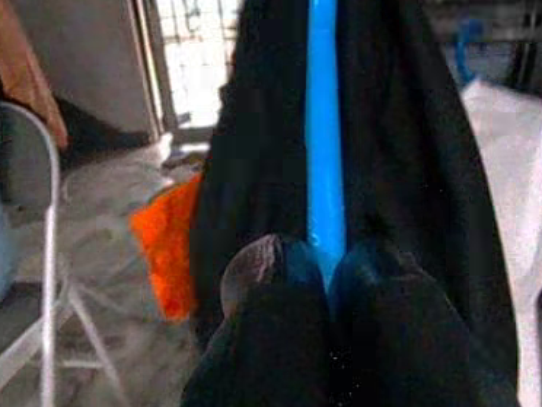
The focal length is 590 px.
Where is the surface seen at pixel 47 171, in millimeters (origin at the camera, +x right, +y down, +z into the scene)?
(-376, -53, 996)

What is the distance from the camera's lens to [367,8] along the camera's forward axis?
132mm

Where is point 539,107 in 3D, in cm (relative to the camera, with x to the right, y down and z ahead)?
(33.3, -11.9, 72.3)

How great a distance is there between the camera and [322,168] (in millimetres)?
114

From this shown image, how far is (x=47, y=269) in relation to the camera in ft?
3.202

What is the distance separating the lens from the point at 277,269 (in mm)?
84

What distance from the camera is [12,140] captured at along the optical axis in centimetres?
103.6

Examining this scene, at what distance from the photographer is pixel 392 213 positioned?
120 millimetres

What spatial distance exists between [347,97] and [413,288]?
59 mm

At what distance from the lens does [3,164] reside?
1041 mm

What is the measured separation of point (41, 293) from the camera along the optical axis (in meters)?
1.032

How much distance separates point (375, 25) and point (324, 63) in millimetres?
19

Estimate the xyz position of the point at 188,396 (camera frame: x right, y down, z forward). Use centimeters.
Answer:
(-0.9, 2.2, 6.6)

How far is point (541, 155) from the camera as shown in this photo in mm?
741

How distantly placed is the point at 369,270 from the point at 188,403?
1.40 inches
